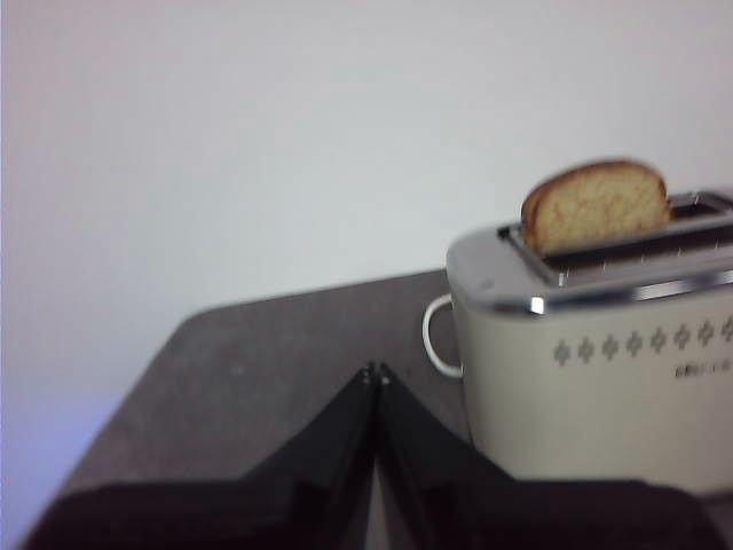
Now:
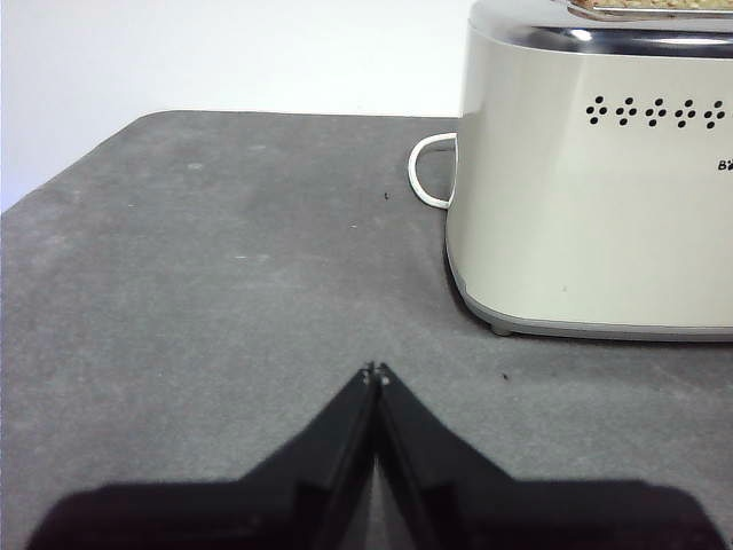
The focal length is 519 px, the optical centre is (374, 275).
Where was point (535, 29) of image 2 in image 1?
[499, 305]
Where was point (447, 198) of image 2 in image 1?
[459, 365]
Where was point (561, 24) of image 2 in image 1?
[519, 294]
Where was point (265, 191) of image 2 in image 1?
[302, 388]
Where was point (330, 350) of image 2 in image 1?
out of view
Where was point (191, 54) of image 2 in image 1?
[219, 260]
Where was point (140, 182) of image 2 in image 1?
[194, 398]
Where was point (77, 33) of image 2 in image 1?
[121, 262]
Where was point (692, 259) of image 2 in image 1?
[678, 442]
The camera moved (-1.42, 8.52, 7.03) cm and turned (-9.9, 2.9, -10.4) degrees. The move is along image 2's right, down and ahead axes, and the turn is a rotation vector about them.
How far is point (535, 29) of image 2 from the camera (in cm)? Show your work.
In image 1: (499, 305)
Lens distortion: small
Without the rotation = (499, 305) rotated by (9.9, -2.9, 10.4) degrees = (472, 235)
Parallax in y = 235 − 29 = 206 px
Pixels from centre = 235 − 275 = -40 px
Depth = (focal length × move down − pixels from centre × move ahead) ÷ parallax = (519 × 8.52 − (-40) × 7.03) ÷ 206 = (4421.88 − (-281.2)) ÷ 206 = 4703.08 ÷ 206 = 22.8 cm
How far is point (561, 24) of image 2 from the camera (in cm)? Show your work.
In image 1: (519, 294)
Lens distortion: small
Without the rotation = (519, 294) rotated by (9.9, -2.9, 10.4) degrees = (494, 228)
Parallax in y = 228 − 24 = 204 px
Pixels from centre = 228 − 275 = -47 px
Depth = (focal length × move down − pixels from centre × move ahead) ÷ parallax = (519 × 8.52 − (-47) × 7.03) ÷ 204 = (4421.88 − (-330.41)) ÷ 204 = 4752.29 ÷ 204 = 23.3 cm
